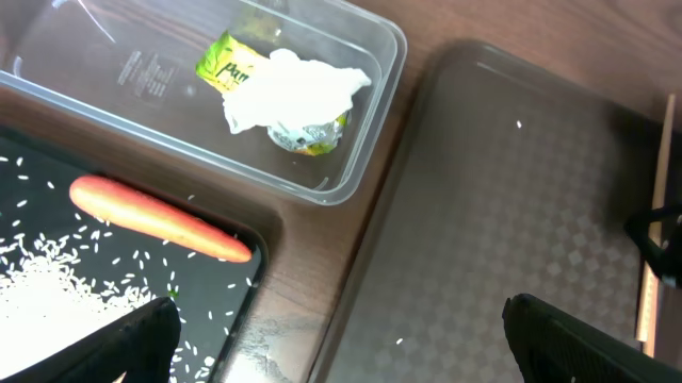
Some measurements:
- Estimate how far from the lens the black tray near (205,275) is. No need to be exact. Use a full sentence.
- Relative to the camera, the black tray near (205,275) sits at a depth of 11 in.
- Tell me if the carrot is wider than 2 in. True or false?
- False.
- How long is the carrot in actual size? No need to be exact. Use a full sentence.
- Along its longest axis, the carrot measures 5 in.
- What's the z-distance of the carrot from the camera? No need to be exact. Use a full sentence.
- Along the camera's viewing axis, the carrot is 10 in out.
